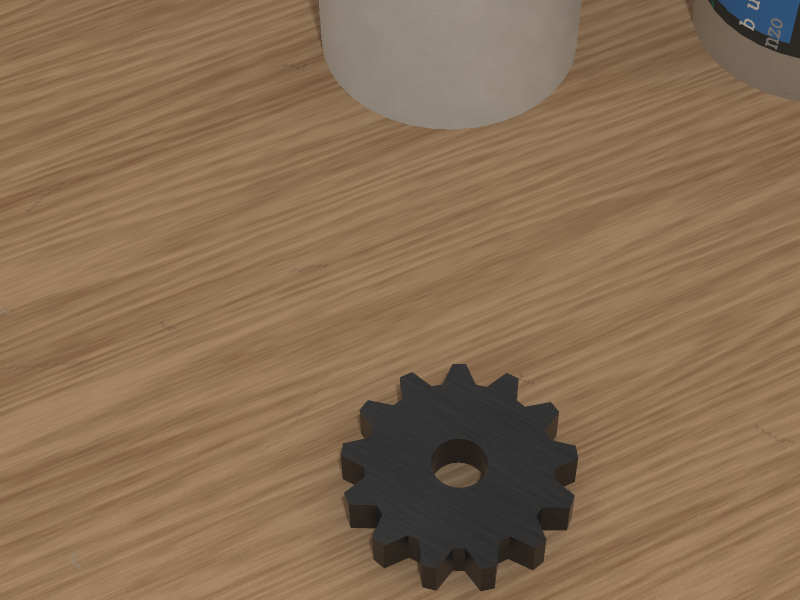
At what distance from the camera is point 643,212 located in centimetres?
39.6

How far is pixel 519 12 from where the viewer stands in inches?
15.18

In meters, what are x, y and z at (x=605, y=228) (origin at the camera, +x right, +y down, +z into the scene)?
(0.050, -0.017, 0.393)

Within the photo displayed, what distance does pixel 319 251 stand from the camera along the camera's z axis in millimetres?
390

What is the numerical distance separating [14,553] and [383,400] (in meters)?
0.087

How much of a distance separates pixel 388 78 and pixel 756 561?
0.150 meters

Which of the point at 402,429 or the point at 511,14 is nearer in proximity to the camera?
the point at 402,429

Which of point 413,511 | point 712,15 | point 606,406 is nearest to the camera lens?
point 413,511

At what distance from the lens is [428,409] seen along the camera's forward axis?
13.82 inches

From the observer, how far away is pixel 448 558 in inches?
13.06

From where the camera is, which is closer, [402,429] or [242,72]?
[402,429]

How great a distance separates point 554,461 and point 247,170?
0.116 meters

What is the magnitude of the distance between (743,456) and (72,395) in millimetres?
151

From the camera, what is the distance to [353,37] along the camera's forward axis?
40.1 cm

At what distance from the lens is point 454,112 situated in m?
0.408

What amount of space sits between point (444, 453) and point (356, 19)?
0.113 m

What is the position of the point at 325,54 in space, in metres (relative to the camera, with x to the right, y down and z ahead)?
(-0.020, -0.065, 0.426)

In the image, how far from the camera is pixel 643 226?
0.393 meters

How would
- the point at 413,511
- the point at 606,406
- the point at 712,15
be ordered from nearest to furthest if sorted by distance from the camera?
the point at 413,511 < the point at 606,406 < the point at 712,15

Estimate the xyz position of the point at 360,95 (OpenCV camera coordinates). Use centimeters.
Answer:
(-1.0, -5.3, 41.6)

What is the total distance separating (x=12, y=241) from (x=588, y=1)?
0.550ft

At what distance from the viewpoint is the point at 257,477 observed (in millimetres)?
353
